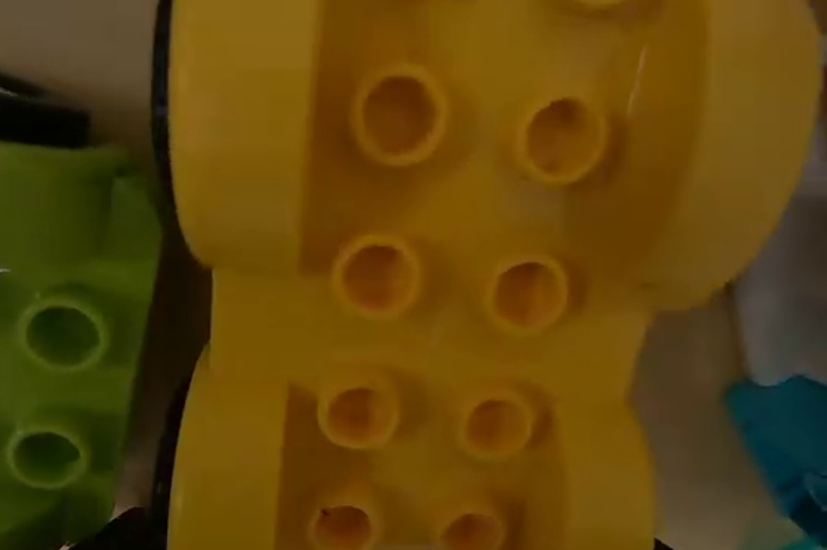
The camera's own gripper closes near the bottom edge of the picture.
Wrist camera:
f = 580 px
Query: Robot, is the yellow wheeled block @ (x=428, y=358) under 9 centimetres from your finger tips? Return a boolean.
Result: true
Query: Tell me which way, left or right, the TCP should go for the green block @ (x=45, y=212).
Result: left
